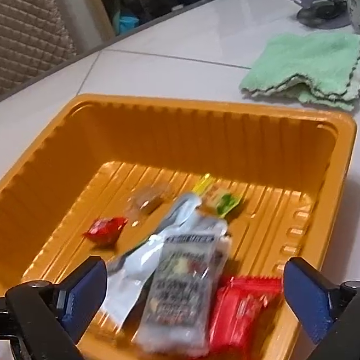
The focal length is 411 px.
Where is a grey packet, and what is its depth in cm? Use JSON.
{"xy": [180, 292], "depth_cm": 24.0}
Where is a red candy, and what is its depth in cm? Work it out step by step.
Location: (104, 229)
Edges: (96, 248), (110, 217)
Span in pixels = sqrt((110 - 96)**2 + (248 - 217)**2) = 34 px
True span ~ 2.9 cm
Depth = focal length * true span / span in pixels = 411 * 2.9 / 34 = 35.1 cm
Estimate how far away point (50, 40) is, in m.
1.105
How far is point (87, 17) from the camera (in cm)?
135.5
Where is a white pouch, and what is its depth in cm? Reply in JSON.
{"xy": [142, 259], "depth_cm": 28.8}
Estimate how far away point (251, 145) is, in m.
0.320
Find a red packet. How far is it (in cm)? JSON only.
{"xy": [240, 308], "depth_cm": 23.5}
